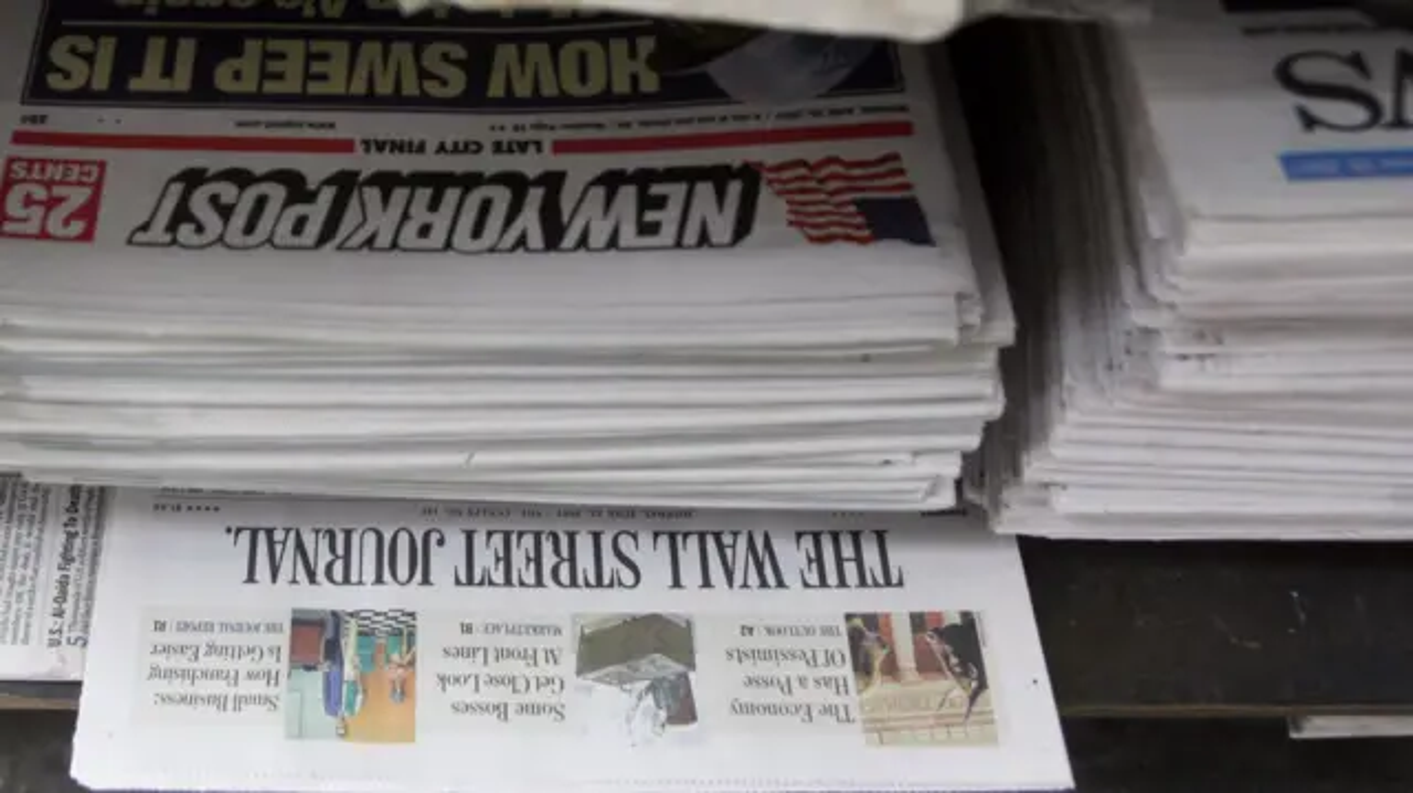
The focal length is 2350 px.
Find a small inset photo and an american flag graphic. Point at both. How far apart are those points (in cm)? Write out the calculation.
Small inset photo: pixel (921, 679), depth ≈ 72.6 cm
American flag graphic: pixel (848, 199), depth ≈ 69.6 cm
Difference in the image plane ≈ 14.7 cm
Depth difference = 72.6 - 69.6 = 3.0 cm
Distance = √(difference in the image plane² + depth difference²) = √(14.7² + 3.0²) = 15.0 cm
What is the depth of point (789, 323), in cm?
66.3
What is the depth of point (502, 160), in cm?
71.5
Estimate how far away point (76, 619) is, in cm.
73.4
